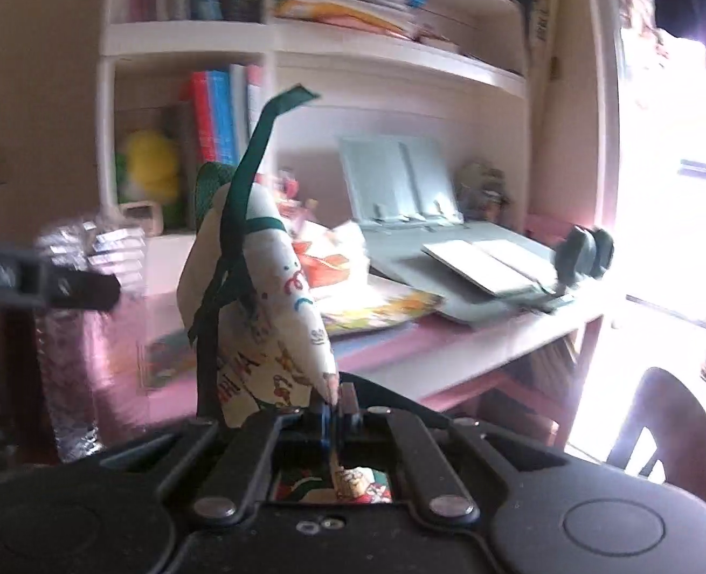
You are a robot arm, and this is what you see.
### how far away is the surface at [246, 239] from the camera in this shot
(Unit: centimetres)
13.9 centimetres

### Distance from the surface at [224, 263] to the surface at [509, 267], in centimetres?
61.1 centimetres

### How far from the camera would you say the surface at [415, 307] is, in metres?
0.521 metres

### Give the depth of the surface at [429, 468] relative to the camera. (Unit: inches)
2.7 inches

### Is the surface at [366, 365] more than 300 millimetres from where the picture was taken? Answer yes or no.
Yes

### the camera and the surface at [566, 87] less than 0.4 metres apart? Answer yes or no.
No

